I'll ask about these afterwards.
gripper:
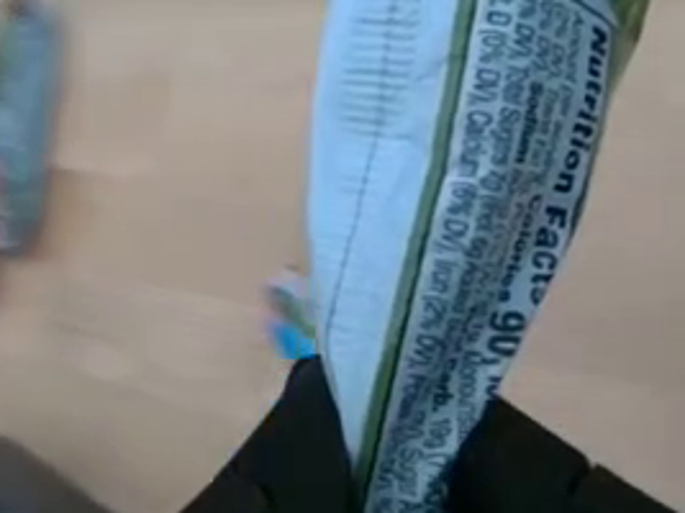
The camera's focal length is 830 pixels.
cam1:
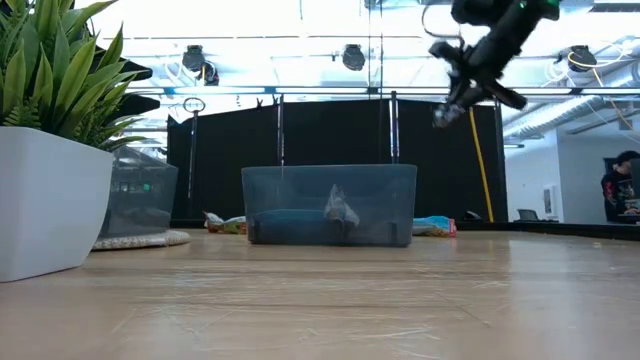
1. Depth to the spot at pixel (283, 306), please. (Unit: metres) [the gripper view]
0.323
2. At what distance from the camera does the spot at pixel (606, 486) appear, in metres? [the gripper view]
0.071
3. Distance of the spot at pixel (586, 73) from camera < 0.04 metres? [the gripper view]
No.
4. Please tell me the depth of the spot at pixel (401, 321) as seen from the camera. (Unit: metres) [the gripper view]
0.078
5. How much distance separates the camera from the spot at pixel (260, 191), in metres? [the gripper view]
0.354
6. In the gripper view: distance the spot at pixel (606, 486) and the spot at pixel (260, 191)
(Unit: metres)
0.293
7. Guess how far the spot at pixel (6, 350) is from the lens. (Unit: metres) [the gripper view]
0.405
